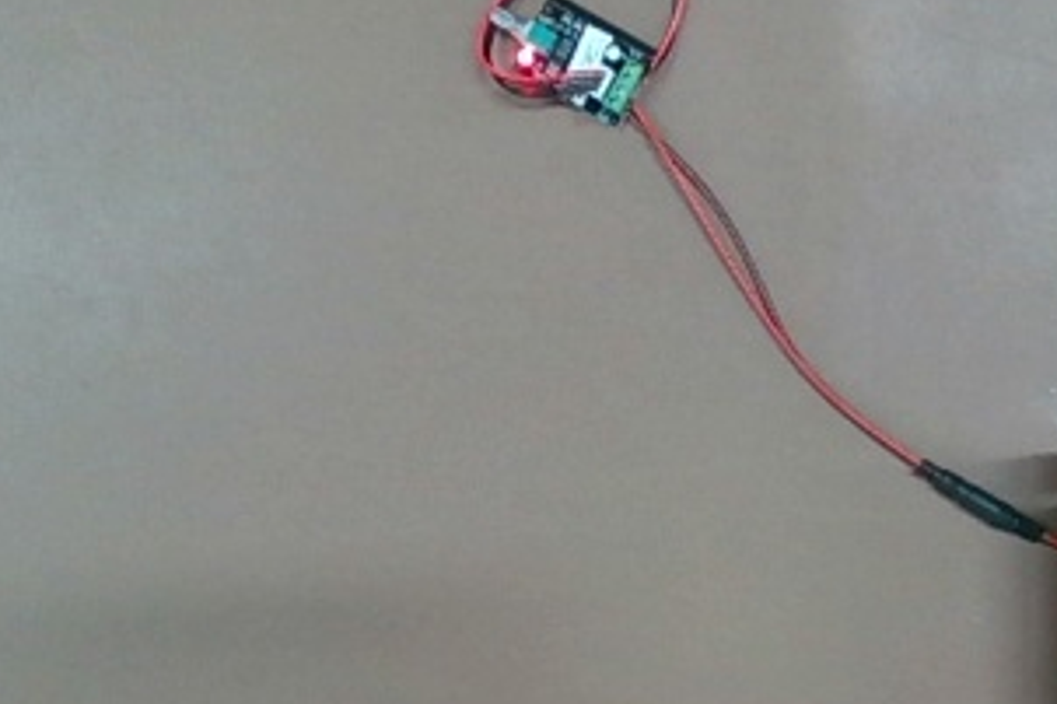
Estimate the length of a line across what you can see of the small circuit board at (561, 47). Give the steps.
Physical size ≈ 5.2 cm
Edge pixels: (522, 25), (634, 89)
Apparent size = sqrt((634 - 522)^2 + (89 - 25)^2) = 129 px
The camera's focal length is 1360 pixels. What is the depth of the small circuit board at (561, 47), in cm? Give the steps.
Distance = focal length * physical size / apparent size = 1360 * 5.2 / 129 = 54.8 cm
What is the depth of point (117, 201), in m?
0.568
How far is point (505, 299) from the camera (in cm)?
57.0
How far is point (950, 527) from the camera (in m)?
0.578
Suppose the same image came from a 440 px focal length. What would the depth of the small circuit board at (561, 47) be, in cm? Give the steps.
Distance = focal length * physical size / apparent size = 440 * 5.2 / 129 = 17.7 cm
